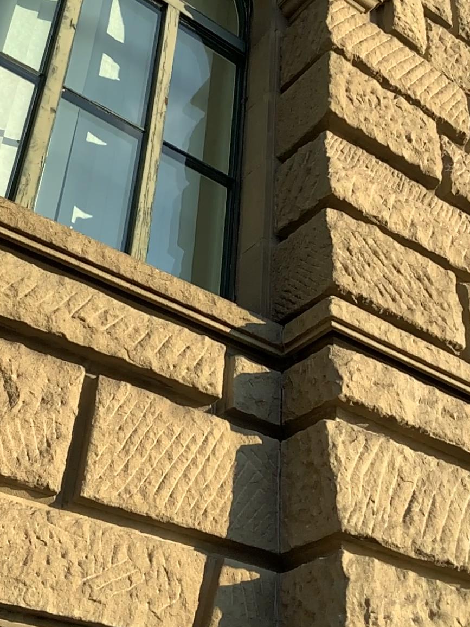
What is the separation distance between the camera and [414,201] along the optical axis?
13.7 feet

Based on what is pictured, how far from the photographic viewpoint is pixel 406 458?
10.8 ft

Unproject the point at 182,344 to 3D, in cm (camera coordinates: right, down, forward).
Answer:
(-19, 11, 322)

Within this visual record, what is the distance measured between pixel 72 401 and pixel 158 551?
1.84ft

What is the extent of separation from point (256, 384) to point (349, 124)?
1.45 metres

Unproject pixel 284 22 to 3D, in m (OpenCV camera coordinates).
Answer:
(0.28, -1.63, 4.79)

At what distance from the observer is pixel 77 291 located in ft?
9.93

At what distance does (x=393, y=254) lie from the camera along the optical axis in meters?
3.84

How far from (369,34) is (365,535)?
2.86 m

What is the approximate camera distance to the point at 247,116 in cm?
463

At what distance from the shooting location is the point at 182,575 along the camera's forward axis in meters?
2.83

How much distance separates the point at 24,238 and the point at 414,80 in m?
2.71

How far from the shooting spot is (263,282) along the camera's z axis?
3.88 meters

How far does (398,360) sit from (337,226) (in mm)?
642

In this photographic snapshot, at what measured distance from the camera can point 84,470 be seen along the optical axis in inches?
110

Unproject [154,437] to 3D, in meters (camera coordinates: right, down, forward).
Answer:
(-0.28, 0.43, 3.00)

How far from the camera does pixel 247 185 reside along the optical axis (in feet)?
14.3
